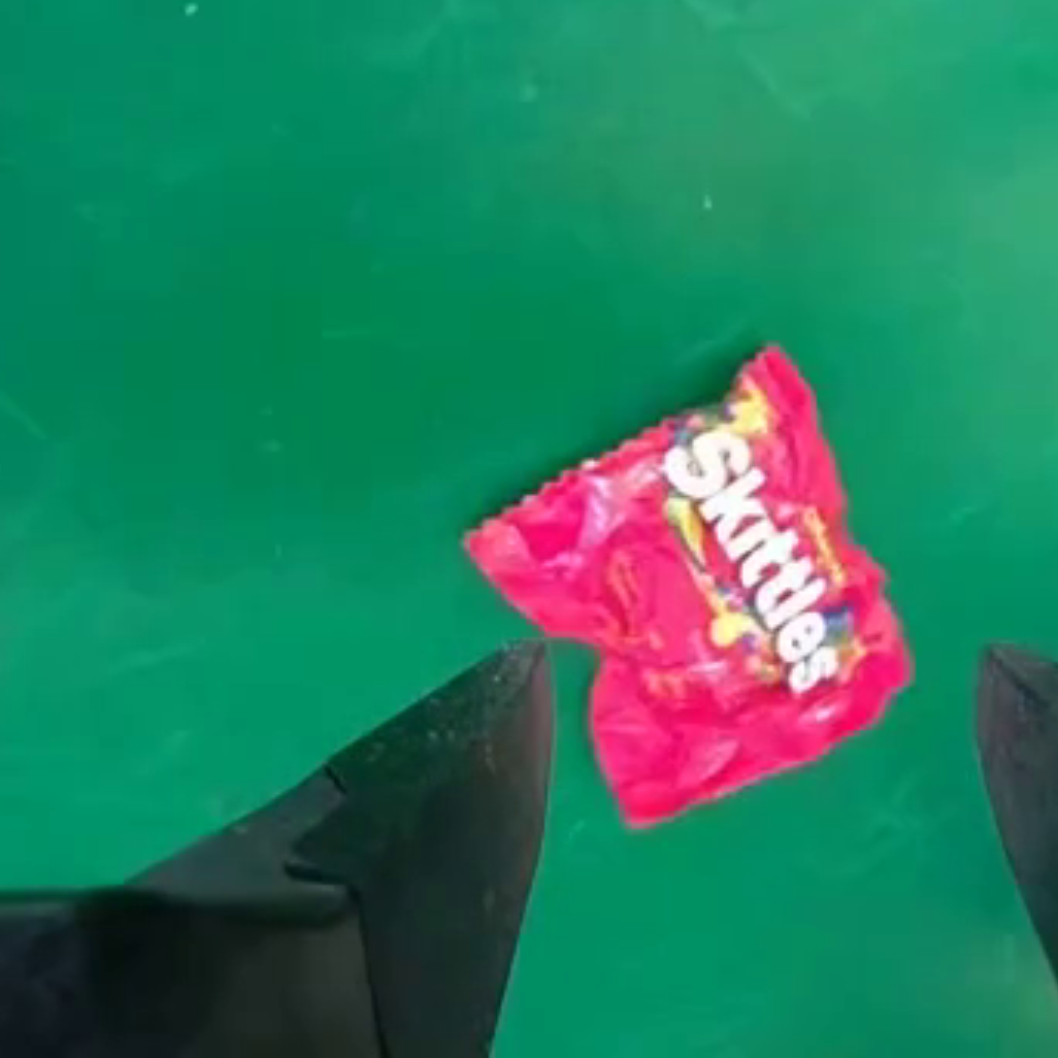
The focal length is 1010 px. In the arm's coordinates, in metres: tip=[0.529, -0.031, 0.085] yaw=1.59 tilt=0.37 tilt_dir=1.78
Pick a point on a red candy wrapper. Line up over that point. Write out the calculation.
Red candy wrapper: at (679, 558)
Spot straight below the gripper: (590, 516)
Gap right in the picture ≈ 0.016 m
Gap up in the picture ≈ -0.008 m
Picture right, in the arm's axes = (cos(yaw), sin(yaw)) = (cos(1.59), sin(1.59)) = (-0.019, 1.000)
Picture up, in the arm's axes = (-sin(yaw), cos(yaw)) = (-1.000, -0.019)
Move = gap right · picture right + gap up · picture up = 0.016 · (-0.019, 1.000) + (-0.008) · (-1.000, -0.019) = (0.008, 0.016) m
Target = tip + move = (0.529, -0.031) + (0.008, 0.016) = (0.537, -0.015) m
Distance to move = √(0.008² + 0.016²) = 0.018 m
Lined up before the move (within 0.02 m)? 0.018 < 0.02, so yes
